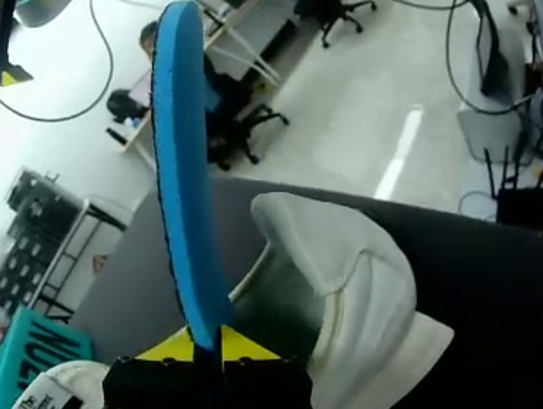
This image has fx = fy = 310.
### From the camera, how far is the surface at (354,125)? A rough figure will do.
It's about 1.7 metres away.

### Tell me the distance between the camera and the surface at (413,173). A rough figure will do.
1.2 metres from the camera.

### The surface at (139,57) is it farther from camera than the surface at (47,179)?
yep

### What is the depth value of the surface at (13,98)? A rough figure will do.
2.0 metres or so.

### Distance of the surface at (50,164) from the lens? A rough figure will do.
The surface at (50,164) sits about 2.3 metres away.

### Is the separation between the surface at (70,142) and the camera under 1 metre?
nope

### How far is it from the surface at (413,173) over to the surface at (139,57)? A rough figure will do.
roughly 2.7 metres

